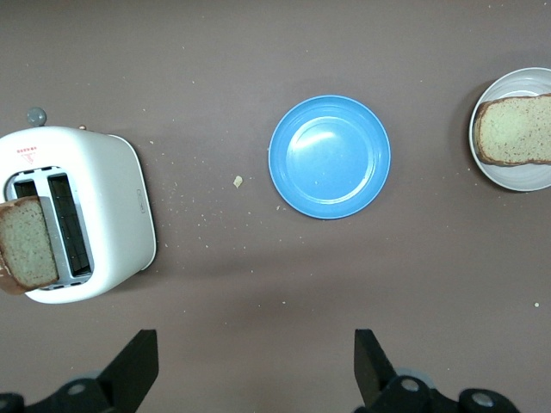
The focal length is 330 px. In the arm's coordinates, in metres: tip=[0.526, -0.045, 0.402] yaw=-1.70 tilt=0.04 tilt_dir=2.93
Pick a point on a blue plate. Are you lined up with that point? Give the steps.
Blue plate: at (330, 146)
Spot straight below the gripper: (273, 215)
Offset right in the image ≈ 0.096 m
Offset up in the image ≈ 0.115 m
Image right, in the arm's axes = (cos(yaw), sin(yaw)) = (cos(-1.70), sin(-1.70)) = (-0.129, -0.992)
Image up, in the arm's axes = (-sin(yaw), cos(yaw)) = (0.992, -0.129)
Move = offset right * image right + offset up * image up = 0.096 * (-0.129, -0.992) + 0.115 * (0.992, -0.129) = (0.102, -0.110) m
Goal = tip + move = (0.526, -0.045) + (0.102, -0.110) = (0.628, -0.155) m
Distance to move = sqrt(0.102^2 + (-0.110)^2) = 0.150 m
Lined up (within 0.02 m)? 0.150 >= 0.02, so no
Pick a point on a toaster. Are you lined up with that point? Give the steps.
Toaster: at (84, 175)
Spot straight below the gripper: (273, 215)
Offset right in the image ≈ -0.226 m
Offset up in the image ≈ 0.077 m
Image right, in the arm's axes = (cos(yaw), sin(yaw)) = (cos(-1.70), sin(-1.70)) = (-0.129, -0.992)
Image up, in the arm's axes = (-sin(yaw), cos(yaw)) = (0.992, -0.129)
Move = offset right * image right + offset up * image up = -0.226 * (-0.129, -0.992) + 0.077 * (0.992, -0.129) = (0.106, 0.214) m
Goal = tip + move = (0.526, -0.045) + (0.106, 0.214) = (0.632, 0.169) m
Distance to move = sqrt(0.106^2 + 0.214^2) = 0.239 m
Lined up (within 0.02 m)? 0.239 >= 0.02, so no
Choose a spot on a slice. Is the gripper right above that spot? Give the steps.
Slice: at (27, 264)
Spot straight below the gripper: (273, 215)
Offset right in the image ≈ -0.273 m
Offset up in the image ≈ -0.020 m
Image right, in the arm's axes = (cos(yaw), sin(yaw)) = (cos(-1.70), sin(-1.70)) = (-0.129, -0.992)
Image up, in the arm's axes = (-sin(yaw), cos(yaw)) = (0.992, -0.129)
Move = offset right * image right + offset up * image up = -0.273 * (-0.129, -0.992) + (-0.020) * (0.992, -0.129) = (0.015, 0.273) m
Goal = tip + move = (0.526, -0.045) + (0.015, 0.273) = (0.541, 0.228) m
Distance to move = sqrt(0.015^2 + 0.273^2) = 0.273 m
Lined up (within 0.02 m)? 0.273 >= 0.02, so no
